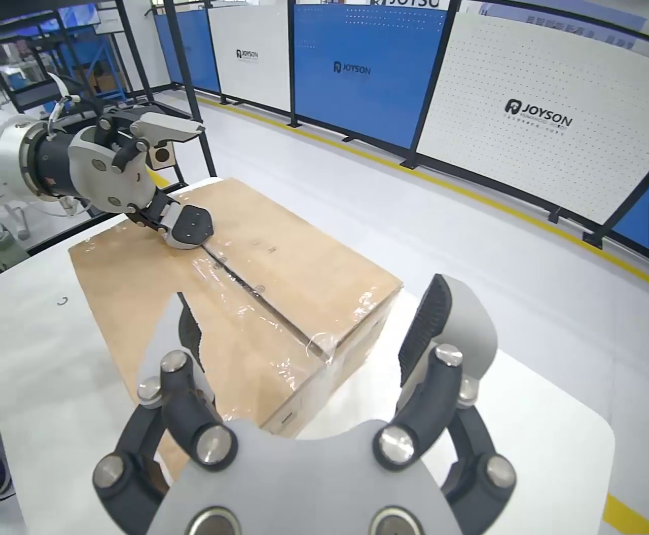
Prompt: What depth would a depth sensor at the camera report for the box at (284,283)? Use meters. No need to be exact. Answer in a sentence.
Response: It's 0.24 m away.

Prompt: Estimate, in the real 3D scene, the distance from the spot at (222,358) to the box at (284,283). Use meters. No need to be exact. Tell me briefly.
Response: About 0.08 m, straight-line.

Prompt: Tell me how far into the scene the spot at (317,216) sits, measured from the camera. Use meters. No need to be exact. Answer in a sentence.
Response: The camera is 1.63 m from the spot at (317,216).

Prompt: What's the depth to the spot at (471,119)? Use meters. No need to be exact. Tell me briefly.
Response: About 1.75 m from the camera.

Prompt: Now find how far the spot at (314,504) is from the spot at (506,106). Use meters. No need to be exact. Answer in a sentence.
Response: The distance is about 2.32 m.

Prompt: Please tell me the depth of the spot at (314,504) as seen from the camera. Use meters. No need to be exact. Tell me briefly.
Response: 0.05 m from the camera.

